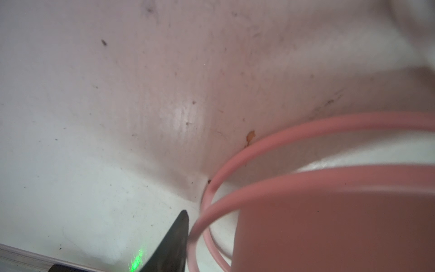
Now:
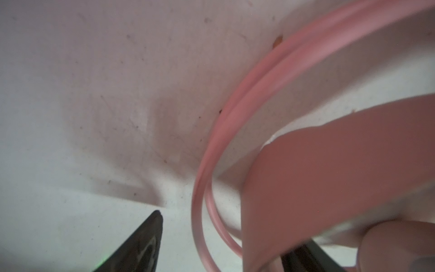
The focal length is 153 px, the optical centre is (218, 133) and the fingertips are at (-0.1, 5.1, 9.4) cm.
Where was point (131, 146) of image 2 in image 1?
[145, 197]
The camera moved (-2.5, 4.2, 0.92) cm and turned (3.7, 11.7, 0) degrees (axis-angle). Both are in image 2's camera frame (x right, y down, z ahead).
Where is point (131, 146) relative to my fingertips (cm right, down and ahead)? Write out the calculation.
Match in image 1: (145, 197)
Lens distortion: small
Without the rotation = (145, 197) rotated by (-3.7, -11.7, 0) degrees = (98, 219)
Shift in y = 219 − 146 = 73 px
Pixels from centre = 219 − 133 = 86 px
Depth = (focal length × move down − pixels from centre × move ahead) ÷ shift = (153 × 4.2 − 86 × 0.92) ÷ 73 = (642.6 − 79.12) ÷ 73 = 563.48 ÷ 73 = 7.7 cm
Right of the camera = (x − centre x) × depth ÷ focal length = (131 − 218) × 7.7 ÷ 153 = -4.4 cm
Down from the camera = (y − centre y) × depth ÷ focal length = (146 − 133) × 7.7 ÷ 153 = 0.7 cm
Offset = (right, down, depth) − fingertips = (-4.4, 0.7, 7.7) − (-0.1, 5.1, 9.4) = (-4.3, -4.4, -1.7) cm
Between the fingers? no
